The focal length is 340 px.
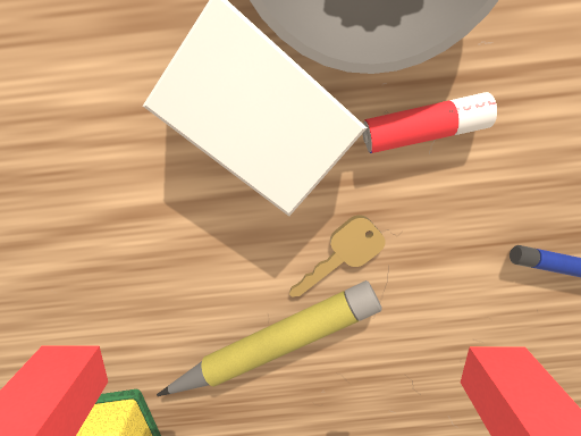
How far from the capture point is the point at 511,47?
0.451 feet

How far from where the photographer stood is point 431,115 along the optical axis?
0.441 ft

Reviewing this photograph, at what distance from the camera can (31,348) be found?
0.624ft

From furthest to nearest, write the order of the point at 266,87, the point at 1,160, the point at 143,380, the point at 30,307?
the point at 143,380 > the point at 30,307 > the point at 1,160 > the point at 266,87

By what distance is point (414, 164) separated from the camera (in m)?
0.155

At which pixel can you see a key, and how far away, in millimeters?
[346,250], 167 millimeters

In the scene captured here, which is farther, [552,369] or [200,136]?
[552,369]

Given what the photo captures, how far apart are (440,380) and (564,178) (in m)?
0.132

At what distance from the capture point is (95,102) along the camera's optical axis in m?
0.142

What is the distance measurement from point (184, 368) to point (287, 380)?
0.201 ft

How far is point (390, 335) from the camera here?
19.3 centimetres

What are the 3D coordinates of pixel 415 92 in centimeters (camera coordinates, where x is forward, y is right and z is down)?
(14.3, 5.3, -5.3)

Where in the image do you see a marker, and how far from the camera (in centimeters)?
[280,338], 17.3 centimeters

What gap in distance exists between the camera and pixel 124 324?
18.5 centimetres

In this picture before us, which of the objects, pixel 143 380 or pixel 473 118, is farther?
pixel 143 380

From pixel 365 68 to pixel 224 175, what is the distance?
2.96 inches

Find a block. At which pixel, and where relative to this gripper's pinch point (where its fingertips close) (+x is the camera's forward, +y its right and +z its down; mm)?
(252, 108), offset (29, -12, -74)

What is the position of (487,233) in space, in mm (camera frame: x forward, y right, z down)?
(170, 98, 8)

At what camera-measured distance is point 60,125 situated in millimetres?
145

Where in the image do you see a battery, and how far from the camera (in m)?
[430, 123], 0.134 m

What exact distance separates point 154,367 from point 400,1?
217 millimetres
